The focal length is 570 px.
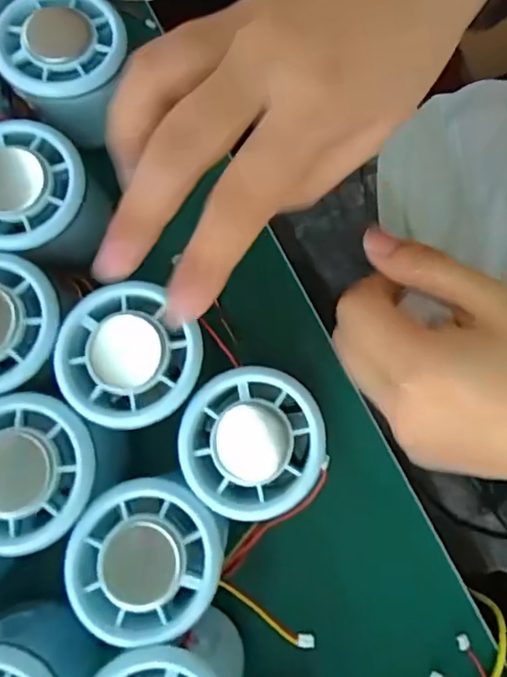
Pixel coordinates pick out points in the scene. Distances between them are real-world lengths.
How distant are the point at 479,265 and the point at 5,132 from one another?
28.2 centimetres

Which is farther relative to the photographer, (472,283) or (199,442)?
(199,442)

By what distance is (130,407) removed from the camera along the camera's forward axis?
0.240m

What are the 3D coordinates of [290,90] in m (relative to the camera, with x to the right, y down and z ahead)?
(0.011, -0.077, 0.171)

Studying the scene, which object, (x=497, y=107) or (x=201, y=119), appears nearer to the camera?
(x=201, y=119)

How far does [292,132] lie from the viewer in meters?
0.174

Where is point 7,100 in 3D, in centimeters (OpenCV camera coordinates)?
(-11.7, -11.5, 27.8)

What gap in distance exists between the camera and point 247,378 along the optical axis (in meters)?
0.240

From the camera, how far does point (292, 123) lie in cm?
17.3

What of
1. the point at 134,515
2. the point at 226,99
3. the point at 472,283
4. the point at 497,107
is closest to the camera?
the point at 226,99

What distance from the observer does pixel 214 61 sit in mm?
177

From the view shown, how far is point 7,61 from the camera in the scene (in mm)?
254

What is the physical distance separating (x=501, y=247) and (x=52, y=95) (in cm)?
26.8

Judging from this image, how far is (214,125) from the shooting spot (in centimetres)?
17.5

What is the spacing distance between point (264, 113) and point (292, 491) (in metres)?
0.142

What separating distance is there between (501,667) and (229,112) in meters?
0.265

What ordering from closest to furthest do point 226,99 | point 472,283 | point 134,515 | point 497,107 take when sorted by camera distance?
point 226,99 < point 472,283 < point 134,515 < point 497,107

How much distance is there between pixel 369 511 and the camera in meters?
0.329

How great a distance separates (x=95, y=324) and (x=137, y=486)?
0.065 meters

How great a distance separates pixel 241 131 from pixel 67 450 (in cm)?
14.3

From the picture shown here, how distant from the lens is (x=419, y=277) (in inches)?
8.91

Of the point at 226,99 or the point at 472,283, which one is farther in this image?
the point at 472,283

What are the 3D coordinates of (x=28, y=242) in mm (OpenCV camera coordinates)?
(-93, -42, 251)
